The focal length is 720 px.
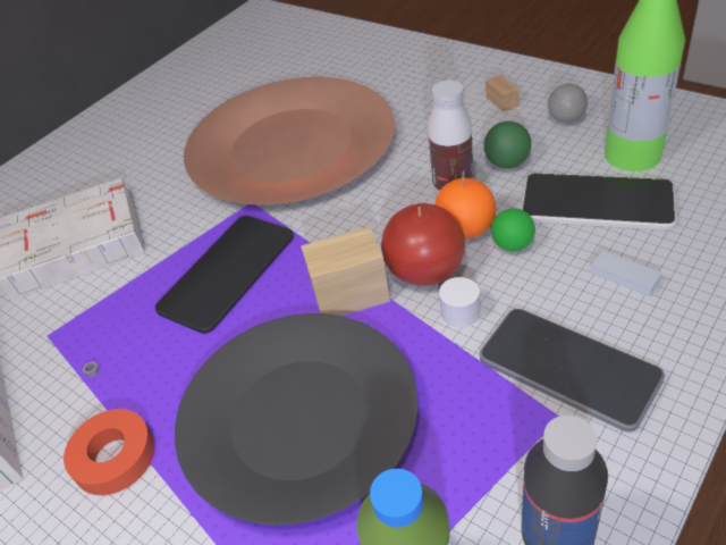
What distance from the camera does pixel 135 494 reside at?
0.582 m

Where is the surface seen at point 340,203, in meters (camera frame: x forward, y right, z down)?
(0.802, -0.025, -0.077)

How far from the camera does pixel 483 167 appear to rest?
81.2cm

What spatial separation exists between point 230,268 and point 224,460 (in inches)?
8.79

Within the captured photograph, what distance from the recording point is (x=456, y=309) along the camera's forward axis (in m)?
0.639

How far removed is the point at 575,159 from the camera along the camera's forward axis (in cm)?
80.0

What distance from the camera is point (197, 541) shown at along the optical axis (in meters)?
0.547

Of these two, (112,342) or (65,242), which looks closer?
(112,342)

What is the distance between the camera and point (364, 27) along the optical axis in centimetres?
108.2

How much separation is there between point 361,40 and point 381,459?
698mm

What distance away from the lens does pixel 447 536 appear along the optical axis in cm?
43.4

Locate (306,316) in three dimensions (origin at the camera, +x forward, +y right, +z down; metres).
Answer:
(0.664, -0.052, 0.040)

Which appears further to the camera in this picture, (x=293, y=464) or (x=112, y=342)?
(x=112, y=342)

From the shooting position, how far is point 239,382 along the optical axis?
636 millimetres

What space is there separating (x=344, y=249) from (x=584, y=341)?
0.227 m

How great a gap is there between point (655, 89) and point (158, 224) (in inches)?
21.57

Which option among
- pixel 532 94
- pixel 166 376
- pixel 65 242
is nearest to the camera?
pixel 166 376

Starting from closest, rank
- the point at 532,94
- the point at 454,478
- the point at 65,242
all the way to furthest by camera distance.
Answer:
1. the point at 454,478
2. the point at 65,242
3. the point at 532,94

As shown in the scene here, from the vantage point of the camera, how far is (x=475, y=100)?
0.907 metres

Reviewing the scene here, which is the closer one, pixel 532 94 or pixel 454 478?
pixel 454 478

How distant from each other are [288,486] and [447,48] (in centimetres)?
68.0

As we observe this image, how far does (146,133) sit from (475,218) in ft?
1.625

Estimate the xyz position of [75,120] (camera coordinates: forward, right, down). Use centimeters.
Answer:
(100.7, -40.4, -21.3)
